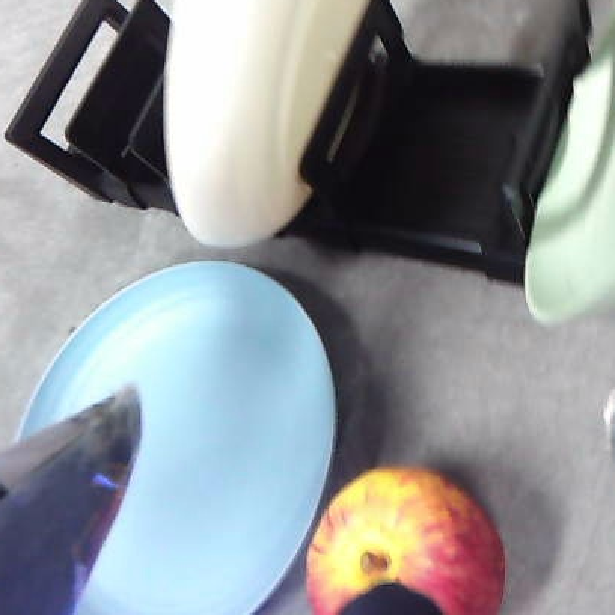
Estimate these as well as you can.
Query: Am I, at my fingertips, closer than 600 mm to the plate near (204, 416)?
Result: yes
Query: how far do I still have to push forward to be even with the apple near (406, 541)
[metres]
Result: 0.072 m more.
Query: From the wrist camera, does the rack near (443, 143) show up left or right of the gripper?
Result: From what I can see, right.
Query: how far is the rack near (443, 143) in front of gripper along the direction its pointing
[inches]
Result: Something like 10.2 in.
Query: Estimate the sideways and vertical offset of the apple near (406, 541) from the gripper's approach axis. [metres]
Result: Move 0.009 m to the right and 0.099 m down.
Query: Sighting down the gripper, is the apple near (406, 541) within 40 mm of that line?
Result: no
